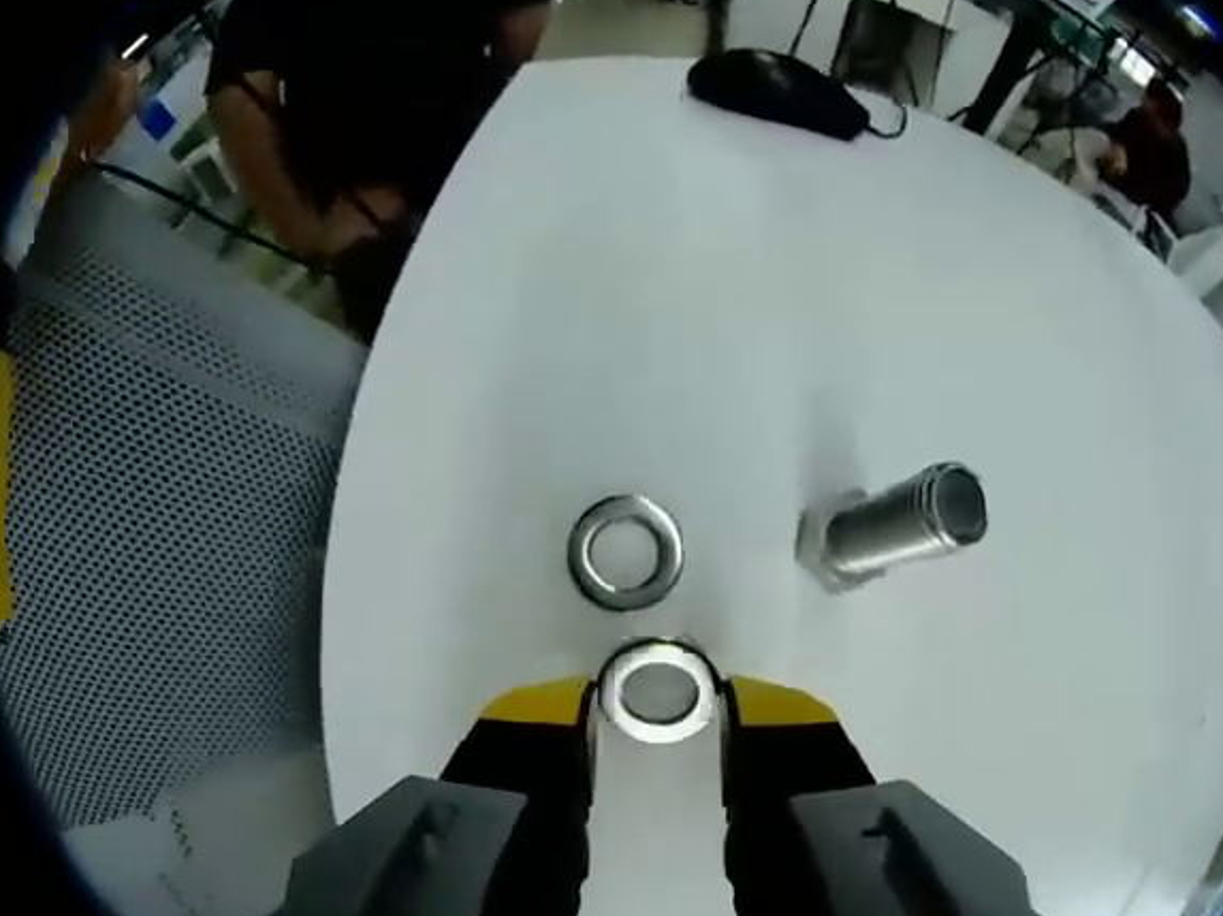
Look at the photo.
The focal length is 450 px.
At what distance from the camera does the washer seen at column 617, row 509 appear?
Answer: 15 cm.
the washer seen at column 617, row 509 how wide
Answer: 4 cm.
